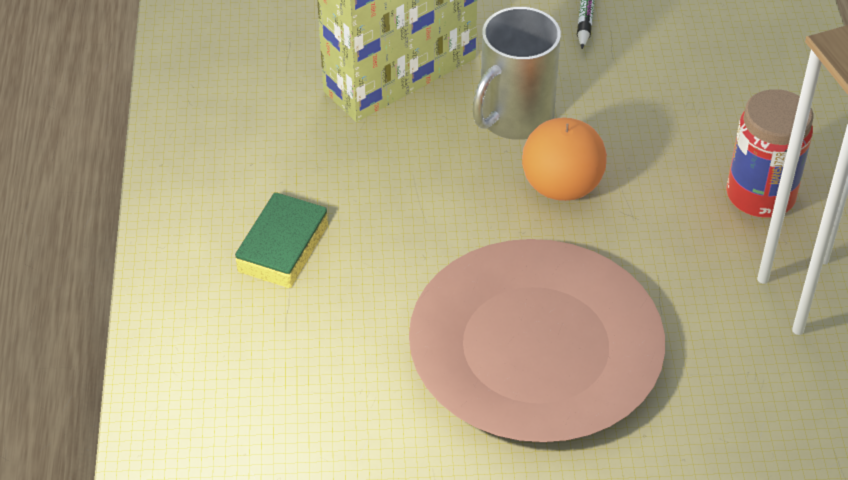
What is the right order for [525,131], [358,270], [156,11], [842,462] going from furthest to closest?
[156,11], [525,131], [358,270], [842,462]

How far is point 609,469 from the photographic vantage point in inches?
56.69

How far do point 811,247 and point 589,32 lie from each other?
364 mm

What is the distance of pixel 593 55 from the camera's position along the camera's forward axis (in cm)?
179.4

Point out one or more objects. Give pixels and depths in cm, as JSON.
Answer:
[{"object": "mug", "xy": [517, 81], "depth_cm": 164.7}, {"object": "sponge", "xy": [281, 240], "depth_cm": 158.1}]

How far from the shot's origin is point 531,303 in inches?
61.37

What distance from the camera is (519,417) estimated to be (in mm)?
1463

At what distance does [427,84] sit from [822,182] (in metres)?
0.429

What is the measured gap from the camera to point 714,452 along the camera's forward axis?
4.761 feet

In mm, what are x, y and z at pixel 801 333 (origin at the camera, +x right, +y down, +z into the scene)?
(355, 88, 1537)

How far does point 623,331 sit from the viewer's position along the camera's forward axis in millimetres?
1530

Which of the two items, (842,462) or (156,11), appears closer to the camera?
(842,462)

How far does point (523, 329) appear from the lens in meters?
1.538

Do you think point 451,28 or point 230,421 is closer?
point 230,421

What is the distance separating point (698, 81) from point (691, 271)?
0.271 metres

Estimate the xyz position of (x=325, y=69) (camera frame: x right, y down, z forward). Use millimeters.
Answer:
(-104, -180, 1725)

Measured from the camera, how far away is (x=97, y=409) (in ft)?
7.866

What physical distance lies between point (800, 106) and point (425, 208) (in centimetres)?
41.1
